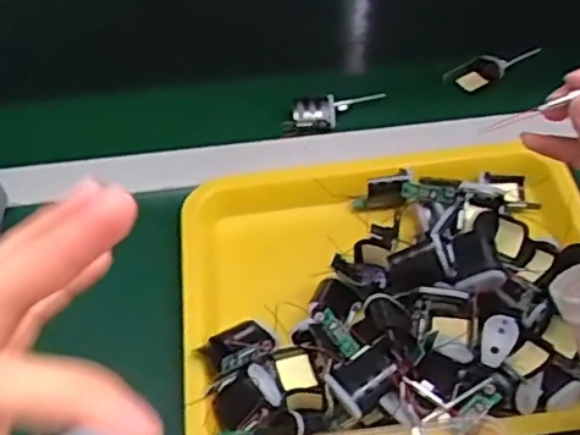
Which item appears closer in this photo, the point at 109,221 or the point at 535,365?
the point at 109,221

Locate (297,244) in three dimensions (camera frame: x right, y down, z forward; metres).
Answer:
(0.007, 0.024, 0.639)

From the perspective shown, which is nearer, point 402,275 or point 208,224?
point 402,275

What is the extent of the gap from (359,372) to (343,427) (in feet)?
0.124

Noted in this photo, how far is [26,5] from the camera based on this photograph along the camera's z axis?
41.58 inches

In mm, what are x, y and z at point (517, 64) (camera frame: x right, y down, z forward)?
(227, -153, 717)

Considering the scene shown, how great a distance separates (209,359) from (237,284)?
132mm

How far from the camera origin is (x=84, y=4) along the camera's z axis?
104.4cm

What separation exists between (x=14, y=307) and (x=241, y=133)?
601mm

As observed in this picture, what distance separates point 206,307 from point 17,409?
0.471 meters

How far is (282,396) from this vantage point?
497mm

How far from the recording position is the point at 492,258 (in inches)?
20.39

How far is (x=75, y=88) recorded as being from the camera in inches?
47.68

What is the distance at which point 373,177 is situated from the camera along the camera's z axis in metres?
0.629

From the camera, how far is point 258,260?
641mm

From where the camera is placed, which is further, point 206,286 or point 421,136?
point 421,136

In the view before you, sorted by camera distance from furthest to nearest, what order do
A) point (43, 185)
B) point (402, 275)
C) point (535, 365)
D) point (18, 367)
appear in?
point (43, 185) > point (402, 275) > point (535, 365) > point (18, 367)

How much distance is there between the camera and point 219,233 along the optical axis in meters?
0.629

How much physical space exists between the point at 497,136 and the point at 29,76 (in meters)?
0.810

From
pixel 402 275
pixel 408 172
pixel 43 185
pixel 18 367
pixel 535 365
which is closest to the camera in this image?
pixel 18 367

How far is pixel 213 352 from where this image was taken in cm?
51.9

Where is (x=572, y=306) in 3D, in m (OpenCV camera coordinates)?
(0.152, 0.048, 0.387)

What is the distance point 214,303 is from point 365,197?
0.164 m
